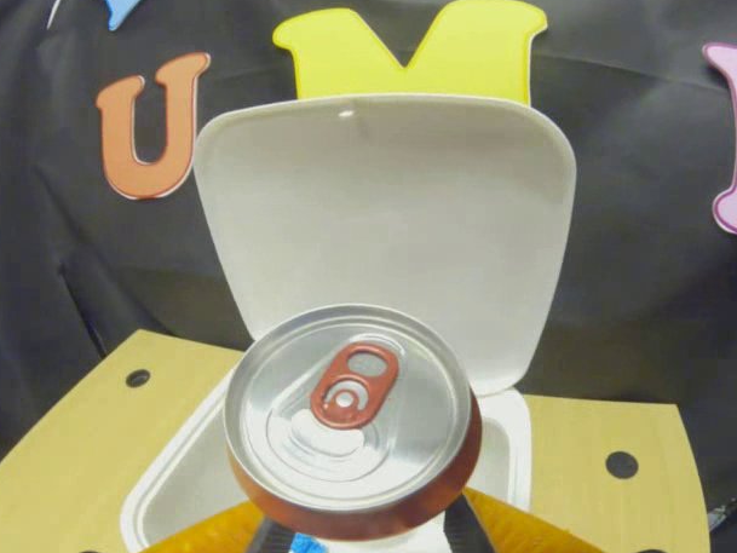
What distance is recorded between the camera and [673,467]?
0.370 metres

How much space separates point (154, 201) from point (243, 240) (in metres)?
0.518

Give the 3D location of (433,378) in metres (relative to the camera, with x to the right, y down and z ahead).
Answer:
(0.018, 0.032, 0.104)

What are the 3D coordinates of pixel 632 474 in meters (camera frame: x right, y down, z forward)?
(0.378, 0.301, 0.382)

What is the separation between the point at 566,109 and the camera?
362mm

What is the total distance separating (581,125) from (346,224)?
349 millimetres

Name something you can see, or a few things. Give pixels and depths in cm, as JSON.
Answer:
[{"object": "red pop can", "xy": [355, 419], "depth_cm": 9.5}]

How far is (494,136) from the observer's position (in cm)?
14.5

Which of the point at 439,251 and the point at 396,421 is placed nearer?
the point at 396,421

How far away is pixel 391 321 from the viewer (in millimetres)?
115

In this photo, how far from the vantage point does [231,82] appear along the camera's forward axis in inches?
19.15

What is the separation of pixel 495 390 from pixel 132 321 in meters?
0.852

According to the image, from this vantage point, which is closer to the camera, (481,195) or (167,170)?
(481,195)

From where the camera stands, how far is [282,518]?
8.4 centimetres

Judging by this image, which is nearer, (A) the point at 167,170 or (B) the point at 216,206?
(B) the point at 216,206

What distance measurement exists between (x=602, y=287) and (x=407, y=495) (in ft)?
1.478

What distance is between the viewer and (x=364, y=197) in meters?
0.182

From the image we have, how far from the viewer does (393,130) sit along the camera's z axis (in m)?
0.157
